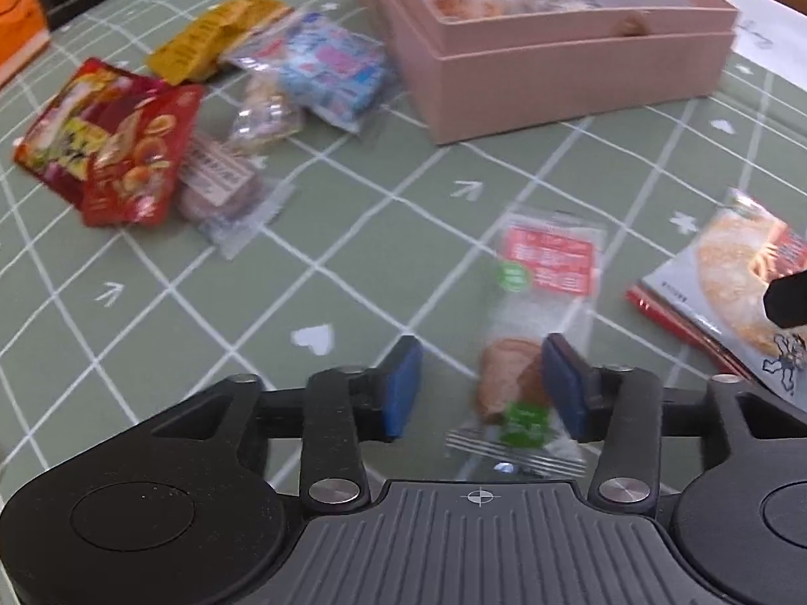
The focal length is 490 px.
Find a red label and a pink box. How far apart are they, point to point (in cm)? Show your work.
Red label: at (559, 262), depth ≈ 19.8 cm
Pink box: at (658, 42), depth ≈ 24.5 cm
Difference across the image ≈ 13.4 cm
Depth difference = 24.5 − 19.8 = 4.7 cm
Distance = √(difference across the image² + depth difference²) = √(13.4² + 4.7²) = 14.2 cm
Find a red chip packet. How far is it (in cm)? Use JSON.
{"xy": [131, 179], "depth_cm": 19.3}
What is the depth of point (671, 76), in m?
0.27
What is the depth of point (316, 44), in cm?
24.9
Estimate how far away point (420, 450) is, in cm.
15.4
